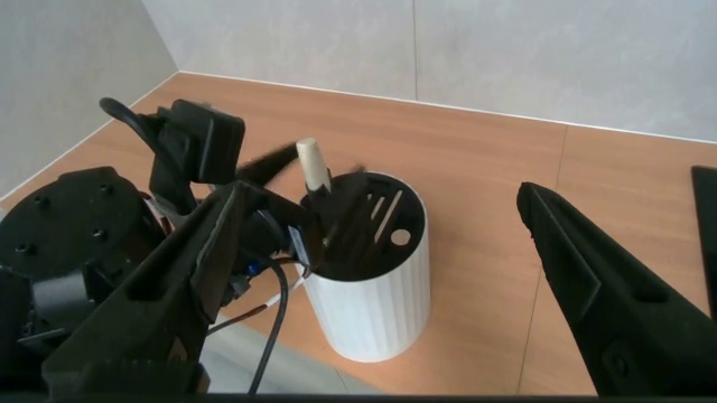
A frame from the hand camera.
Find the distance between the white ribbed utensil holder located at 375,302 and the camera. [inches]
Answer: Roughly 15 inches from the viewpoint.
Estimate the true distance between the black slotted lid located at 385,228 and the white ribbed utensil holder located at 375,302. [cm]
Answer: That's roughly 8 centimeters.
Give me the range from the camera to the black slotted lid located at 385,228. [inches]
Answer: 15 inches, roughly.
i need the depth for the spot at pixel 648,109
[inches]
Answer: Close to 24 inches.
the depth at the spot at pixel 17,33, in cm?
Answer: The camera is 77 centimeters from the spot at pixel 17,33.
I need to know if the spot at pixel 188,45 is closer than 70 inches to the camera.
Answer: Yes
